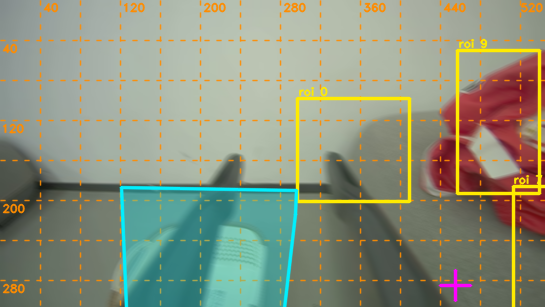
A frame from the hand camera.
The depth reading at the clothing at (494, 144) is 19.7 centimeters.
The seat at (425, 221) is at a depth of 26.4 centimeters.
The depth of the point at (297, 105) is 58.9 centimeters.
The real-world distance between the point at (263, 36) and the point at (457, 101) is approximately 40.7 centimeters.
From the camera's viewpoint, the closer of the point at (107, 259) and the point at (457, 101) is the point at (457, 101).
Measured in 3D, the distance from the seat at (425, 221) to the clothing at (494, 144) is 11.9 centimeters.
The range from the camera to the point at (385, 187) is 35.3 centimeters.
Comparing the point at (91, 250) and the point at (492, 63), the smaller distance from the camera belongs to the point at (492, 63).
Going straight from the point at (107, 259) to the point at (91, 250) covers 8.7 centimeters.
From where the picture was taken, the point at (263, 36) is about 49.9 centimeters away.
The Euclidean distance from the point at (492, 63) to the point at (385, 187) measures 43.0 centimeters.
